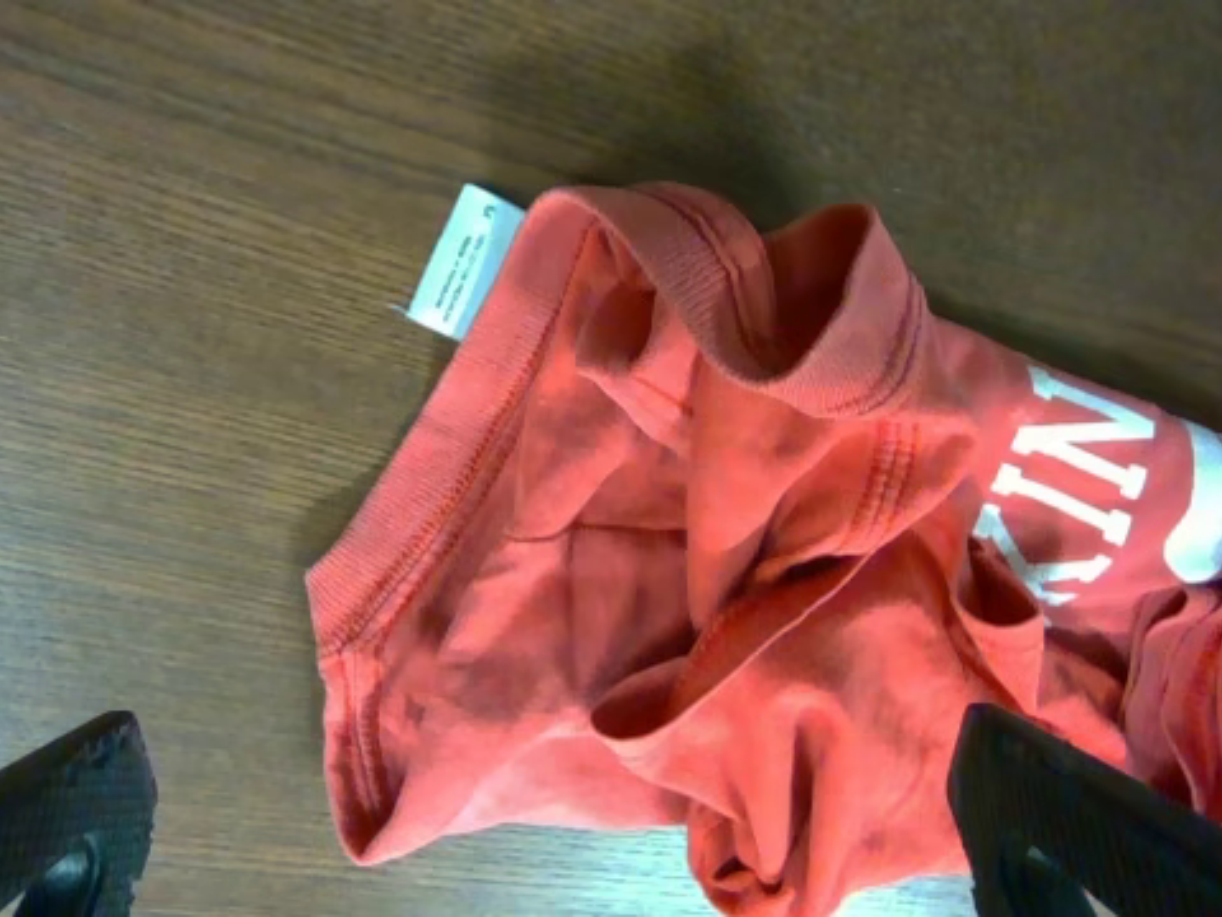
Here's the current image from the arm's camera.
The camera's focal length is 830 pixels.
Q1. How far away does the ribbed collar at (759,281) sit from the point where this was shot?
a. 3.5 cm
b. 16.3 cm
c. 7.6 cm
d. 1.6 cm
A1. b

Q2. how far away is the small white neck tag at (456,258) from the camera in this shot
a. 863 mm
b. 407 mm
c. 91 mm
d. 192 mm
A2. d

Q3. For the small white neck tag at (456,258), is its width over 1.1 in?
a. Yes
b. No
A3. b

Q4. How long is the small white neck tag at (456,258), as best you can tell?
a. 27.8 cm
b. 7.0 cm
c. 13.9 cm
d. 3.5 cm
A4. d

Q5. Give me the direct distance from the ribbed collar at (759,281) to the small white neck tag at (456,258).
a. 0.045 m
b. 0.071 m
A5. b

